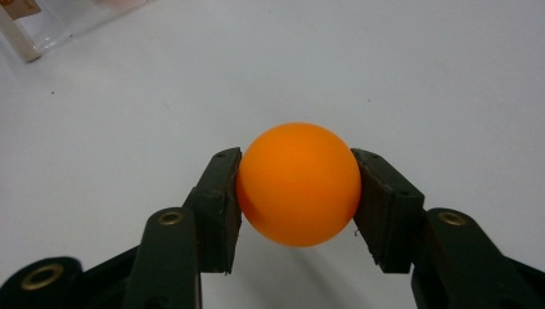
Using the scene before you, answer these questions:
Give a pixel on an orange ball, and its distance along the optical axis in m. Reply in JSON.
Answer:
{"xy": [298, 184], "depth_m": 0.066}

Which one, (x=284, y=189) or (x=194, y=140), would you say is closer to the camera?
(x=284, y=189)

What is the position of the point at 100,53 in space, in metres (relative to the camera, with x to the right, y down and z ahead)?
(-0.125, -0.074, 0.203)

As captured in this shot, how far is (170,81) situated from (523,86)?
0.790ft

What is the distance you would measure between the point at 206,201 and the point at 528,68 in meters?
0.25

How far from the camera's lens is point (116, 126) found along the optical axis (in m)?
0.17

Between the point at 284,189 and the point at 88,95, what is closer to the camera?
the point at 284,189

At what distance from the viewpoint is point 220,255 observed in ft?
0.21

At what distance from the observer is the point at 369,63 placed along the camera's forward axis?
19.8cm

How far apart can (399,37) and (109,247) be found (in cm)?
23.5

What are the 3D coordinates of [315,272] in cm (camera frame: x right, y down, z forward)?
(2.1, 5.8, 13.7)

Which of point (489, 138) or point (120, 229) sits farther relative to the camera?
point (489, 138)

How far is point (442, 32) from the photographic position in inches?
8.35

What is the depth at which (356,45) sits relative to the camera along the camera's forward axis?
0.677ft

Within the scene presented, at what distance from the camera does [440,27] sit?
0.21m

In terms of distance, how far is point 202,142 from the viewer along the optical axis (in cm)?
17.0

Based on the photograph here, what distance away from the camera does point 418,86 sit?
0.619 feet

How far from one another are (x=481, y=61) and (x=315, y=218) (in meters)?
0.21
